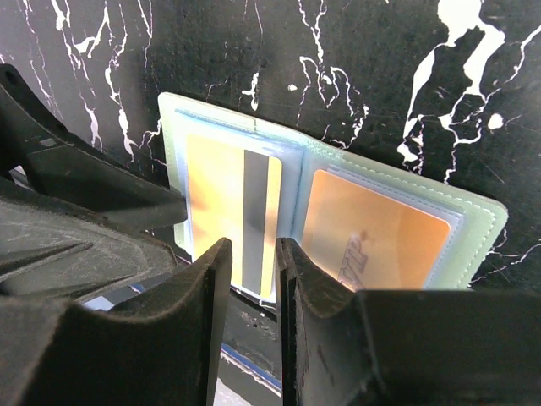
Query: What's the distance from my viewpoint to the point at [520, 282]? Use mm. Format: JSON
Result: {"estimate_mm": 121}
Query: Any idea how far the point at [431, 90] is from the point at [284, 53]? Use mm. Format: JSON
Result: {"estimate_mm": 56}
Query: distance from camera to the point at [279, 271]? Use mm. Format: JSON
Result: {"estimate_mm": 120}
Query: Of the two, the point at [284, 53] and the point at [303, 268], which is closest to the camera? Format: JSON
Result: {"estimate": "point at [303, 268]"}
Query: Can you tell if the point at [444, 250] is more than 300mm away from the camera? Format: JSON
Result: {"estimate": false}
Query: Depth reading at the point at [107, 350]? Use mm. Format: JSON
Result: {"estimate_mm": 38}
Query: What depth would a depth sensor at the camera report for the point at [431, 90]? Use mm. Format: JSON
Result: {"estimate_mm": 108}
